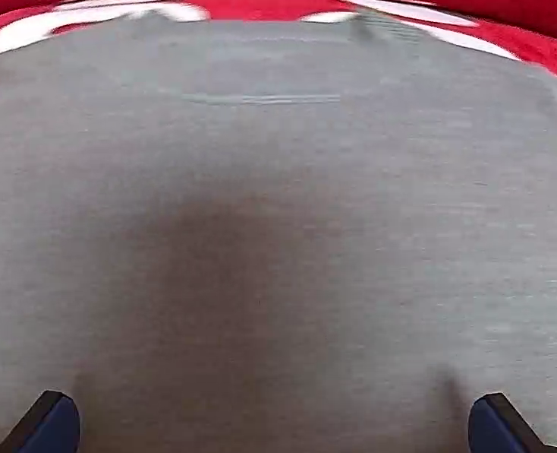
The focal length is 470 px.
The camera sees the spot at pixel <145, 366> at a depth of 13cm.
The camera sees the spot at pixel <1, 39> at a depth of 25cm.
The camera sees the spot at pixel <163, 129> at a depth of 18cm.
